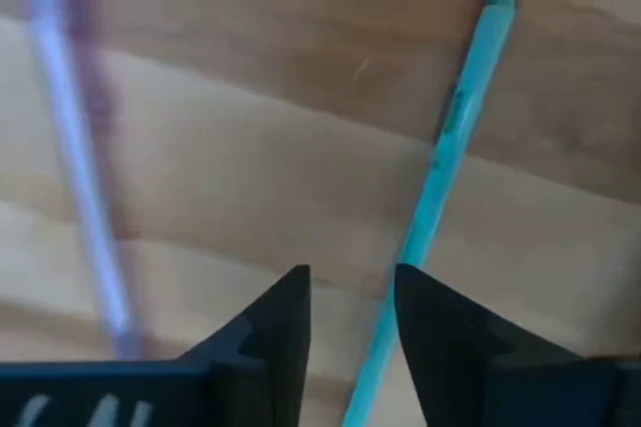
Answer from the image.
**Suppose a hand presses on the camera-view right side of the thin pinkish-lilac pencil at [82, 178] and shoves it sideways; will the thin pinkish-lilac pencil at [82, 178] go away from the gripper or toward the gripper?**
away from the gripper

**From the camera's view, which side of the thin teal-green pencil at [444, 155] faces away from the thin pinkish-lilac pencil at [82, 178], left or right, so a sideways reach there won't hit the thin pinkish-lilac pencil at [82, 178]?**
right

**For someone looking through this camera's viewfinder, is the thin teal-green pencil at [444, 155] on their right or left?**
right

